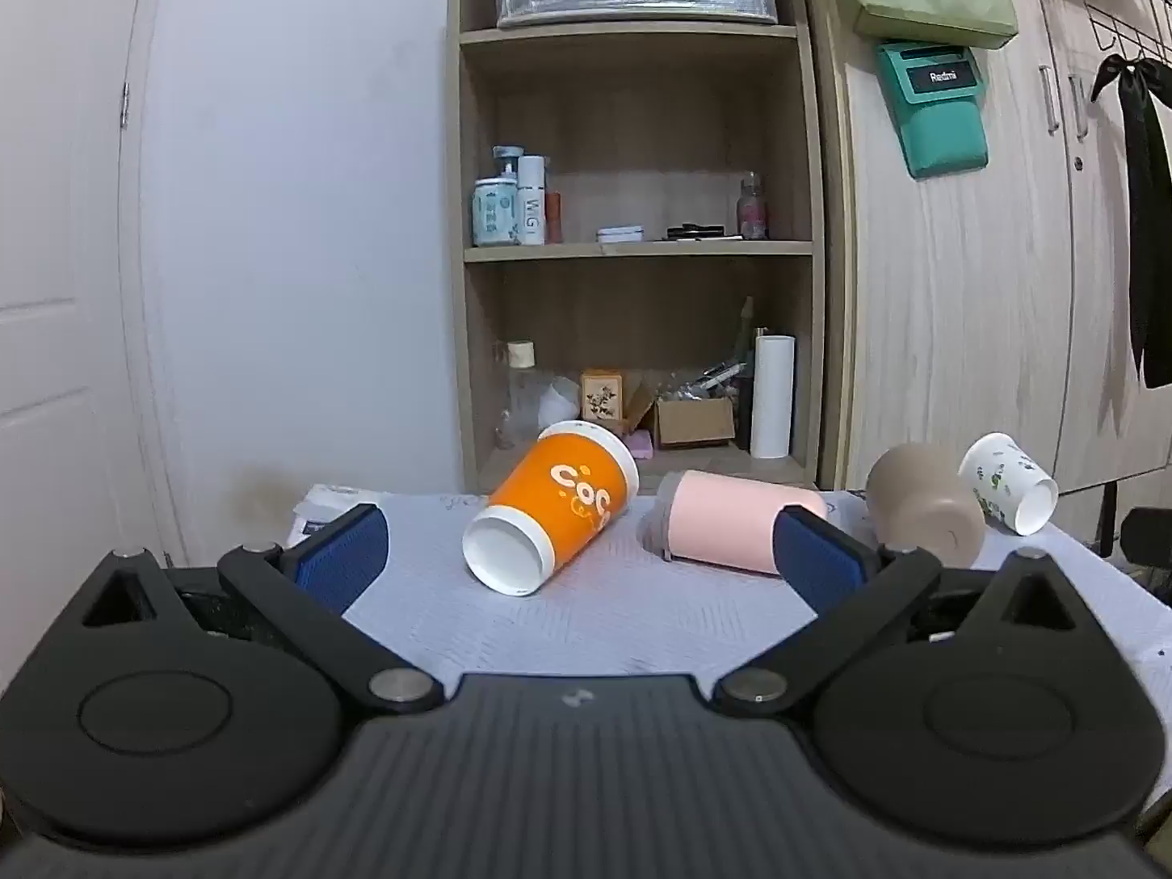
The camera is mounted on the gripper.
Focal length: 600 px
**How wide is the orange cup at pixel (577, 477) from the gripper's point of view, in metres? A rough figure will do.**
I'd estimate 0.07 metres.

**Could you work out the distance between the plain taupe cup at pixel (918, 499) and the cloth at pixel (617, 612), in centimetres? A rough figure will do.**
Estimated: 20 centimetres.

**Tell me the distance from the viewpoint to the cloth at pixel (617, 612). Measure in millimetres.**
Roughly 348 millimetres from the viewpoint.

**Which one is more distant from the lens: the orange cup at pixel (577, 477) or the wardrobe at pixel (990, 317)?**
It's the wardrobe.

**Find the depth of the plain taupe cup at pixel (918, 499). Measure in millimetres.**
Roughly 329 millimetres.

